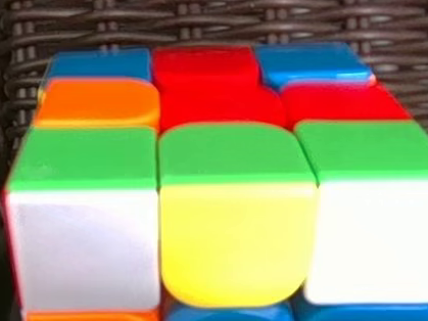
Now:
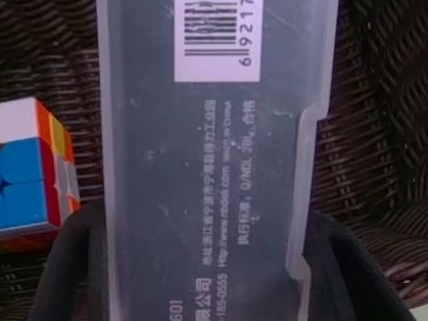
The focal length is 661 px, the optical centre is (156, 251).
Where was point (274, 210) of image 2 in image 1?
moved
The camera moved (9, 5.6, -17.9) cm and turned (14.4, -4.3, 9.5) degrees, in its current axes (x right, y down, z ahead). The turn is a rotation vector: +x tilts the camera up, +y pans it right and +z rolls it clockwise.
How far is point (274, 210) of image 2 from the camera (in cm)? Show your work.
In image 1: it moved, so can't triangulate
Estimated depth ≈ 10.3 cm
